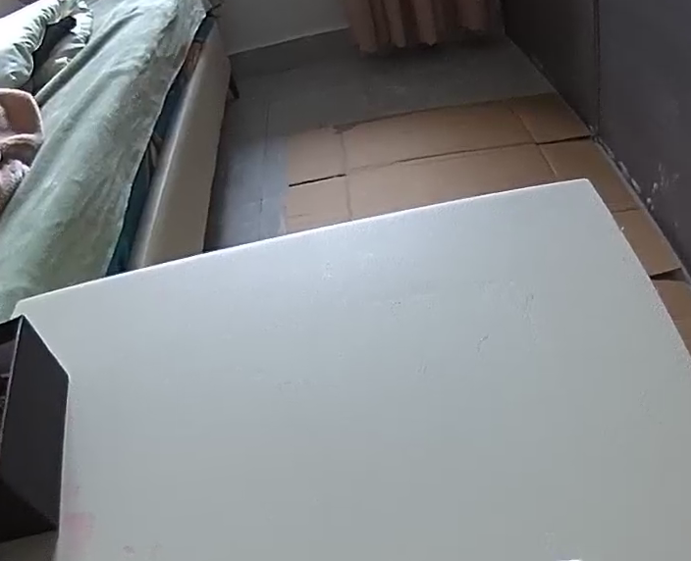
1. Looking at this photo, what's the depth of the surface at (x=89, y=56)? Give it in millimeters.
about 946 millimeters
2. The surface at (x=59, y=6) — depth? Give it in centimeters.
about 99.1 centimeters
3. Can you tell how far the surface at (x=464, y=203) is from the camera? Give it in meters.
about 0.400 meters
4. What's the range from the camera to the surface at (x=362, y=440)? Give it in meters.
about 0.283 meters
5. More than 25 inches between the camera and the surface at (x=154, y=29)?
yes
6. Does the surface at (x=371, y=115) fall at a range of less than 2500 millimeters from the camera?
yes
